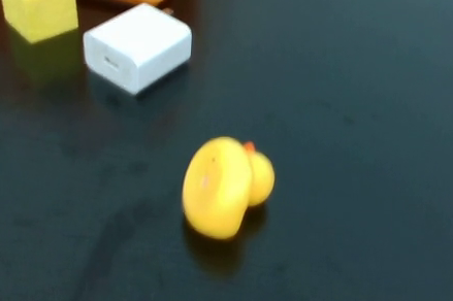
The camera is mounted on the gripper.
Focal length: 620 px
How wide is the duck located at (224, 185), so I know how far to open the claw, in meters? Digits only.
0.058

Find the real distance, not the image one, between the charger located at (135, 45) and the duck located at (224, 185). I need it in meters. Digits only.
0.137

